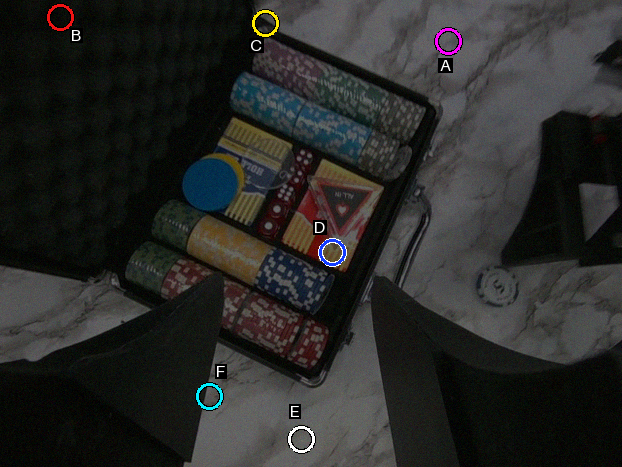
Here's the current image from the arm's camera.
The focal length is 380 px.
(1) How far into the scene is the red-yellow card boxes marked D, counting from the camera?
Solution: 34.9 cm
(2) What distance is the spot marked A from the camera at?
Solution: 43.5 cm
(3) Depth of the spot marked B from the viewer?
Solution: 20.3 cm
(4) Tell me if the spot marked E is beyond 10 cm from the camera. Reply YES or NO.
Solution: YES
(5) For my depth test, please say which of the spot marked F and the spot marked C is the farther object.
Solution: The spot marked C
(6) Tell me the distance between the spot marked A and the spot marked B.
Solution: 38.8 cm
